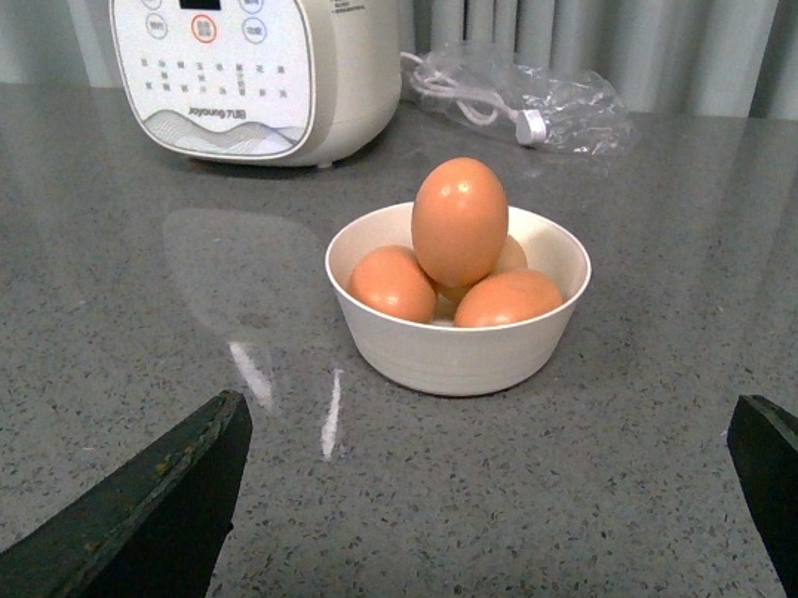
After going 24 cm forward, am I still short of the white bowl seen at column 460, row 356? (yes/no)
No
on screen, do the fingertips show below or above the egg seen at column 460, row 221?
Below
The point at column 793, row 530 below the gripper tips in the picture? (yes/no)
Yes
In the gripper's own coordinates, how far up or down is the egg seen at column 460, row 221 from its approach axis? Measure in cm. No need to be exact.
Down by 3 cm
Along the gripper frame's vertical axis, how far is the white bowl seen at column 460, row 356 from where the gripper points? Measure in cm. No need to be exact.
Down by 7 cm
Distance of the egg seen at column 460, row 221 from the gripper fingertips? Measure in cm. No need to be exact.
15 cm
